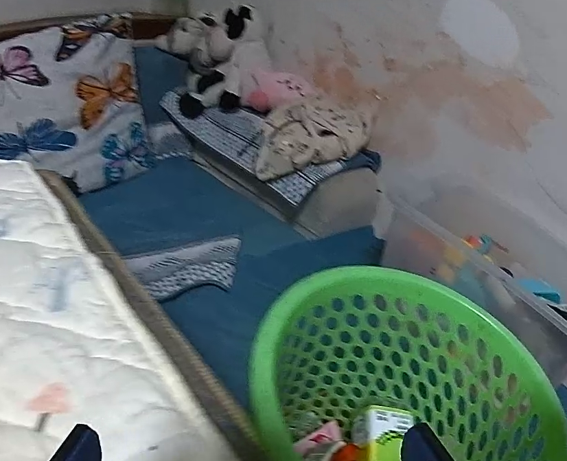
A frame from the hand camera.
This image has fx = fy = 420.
Which is at less depth: pixel (214, 147) or pixel (467, 361)?
[1] pixel (214, 147)
[2] pixel (467, 361)
2
Okay, pixel (156, 91) versus pixel (517, 138): which one's closer to the camera?
[1] pixel (517, 138)
[2] pixel (156, 91)
1
Out of pixel (258, 112) and pixel (134, 287), which one is the farther away?
[1] pixel (134, 287)
[2] pixel (258, 112)
2
